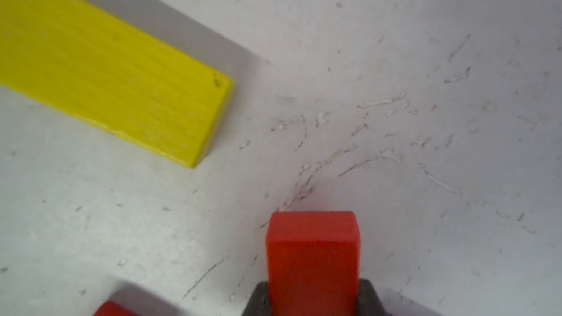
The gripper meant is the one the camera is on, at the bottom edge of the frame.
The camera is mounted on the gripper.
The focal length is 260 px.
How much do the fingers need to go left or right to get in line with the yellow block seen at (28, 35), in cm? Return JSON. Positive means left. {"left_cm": 7.3}
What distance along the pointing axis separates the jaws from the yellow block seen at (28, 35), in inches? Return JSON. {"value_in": 0.3}
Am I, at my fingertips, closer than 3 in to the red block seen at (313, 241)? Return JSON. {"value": true}
